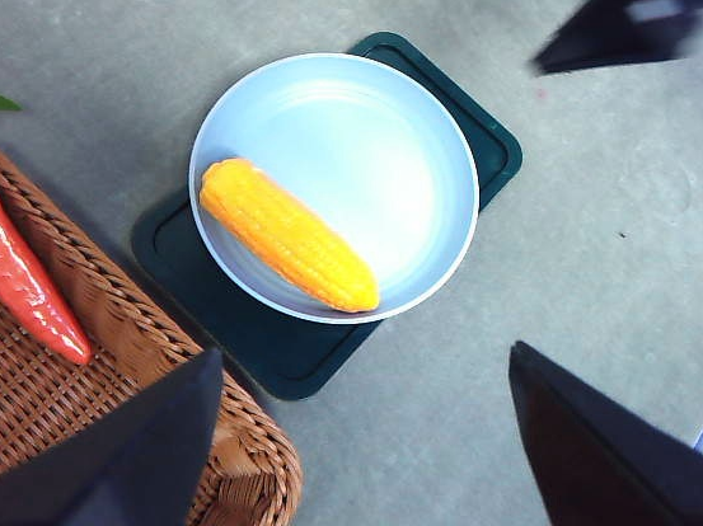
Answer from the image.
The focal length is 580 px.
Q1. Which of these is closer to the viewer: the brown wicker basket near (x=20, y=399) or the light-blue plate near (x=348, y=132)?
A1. the brown wicker basket

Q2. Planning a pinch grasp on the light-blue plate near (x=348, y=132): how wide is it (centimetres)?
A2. around 20.1 centimetres

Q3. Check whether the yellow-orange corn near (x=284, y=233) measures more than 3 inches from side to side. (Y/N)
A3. N

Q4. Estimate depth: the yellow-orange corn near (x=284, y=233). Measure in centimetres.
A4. around 36.4 centimetres

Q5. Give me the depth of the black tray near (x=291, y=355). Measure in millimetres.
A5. around 379 millimetres

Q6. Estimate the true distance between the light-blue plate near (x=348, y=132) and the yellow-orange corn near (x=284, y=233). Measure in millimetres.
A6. around 115 millimetres

